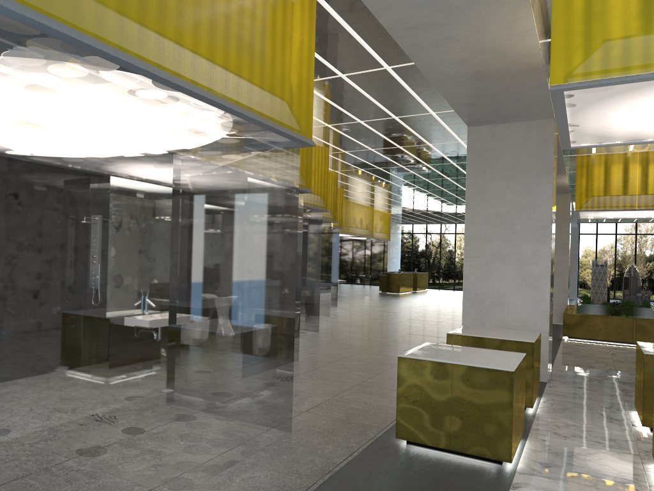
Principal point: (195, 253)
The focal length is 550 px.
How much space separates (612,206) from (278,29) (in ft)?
51.6

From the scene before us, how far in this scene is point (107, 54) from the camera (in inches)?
165

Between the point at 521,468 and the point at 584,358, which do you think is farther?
the point at 584,358

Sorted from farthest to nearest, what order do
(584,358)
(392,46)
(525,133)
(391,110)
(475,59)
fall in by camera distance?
(584,358), (391,110), (525,133), (392,46), (475,59)

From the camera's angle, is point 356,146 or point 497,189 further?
point 356,146

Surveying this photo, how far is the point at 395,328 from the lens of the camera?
19027 mm

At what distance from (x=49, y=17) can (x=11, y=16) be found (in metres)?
0.28

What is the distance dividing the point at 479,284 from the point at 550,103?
152 inches

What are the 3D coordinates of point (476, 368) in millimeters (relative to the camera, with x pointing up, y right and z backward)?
(-1347, 3304, -6405)

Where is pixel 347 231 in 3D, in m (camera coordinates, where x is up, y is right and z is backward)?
(1.33, 8.98, -32.08)

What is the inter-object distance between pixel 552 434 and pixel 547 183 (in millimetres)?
5736

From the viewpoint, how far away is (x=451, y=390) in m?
6.56

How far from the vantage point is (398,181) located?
2423 cm

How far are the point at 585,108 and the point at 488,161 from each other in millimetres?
5911

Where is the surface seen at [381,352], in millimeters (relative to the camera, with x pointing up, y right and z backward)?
(-2532, 4790, -13987)

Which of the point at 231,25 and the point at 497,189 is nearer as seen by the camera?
the point at 231,25

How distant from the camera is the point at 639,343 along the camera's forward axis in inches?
346

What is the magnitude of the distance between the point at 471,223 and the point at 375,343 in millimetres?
4879

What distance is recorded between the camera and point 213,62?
5393mm

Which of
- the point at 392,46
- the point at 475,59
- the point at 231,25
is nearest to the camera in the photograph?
the point at 231,25

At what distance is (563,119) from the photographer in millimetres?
6615

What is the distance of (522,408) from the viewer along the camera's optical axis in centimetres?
708

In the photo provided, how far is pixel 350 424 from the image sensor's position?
25.5ft
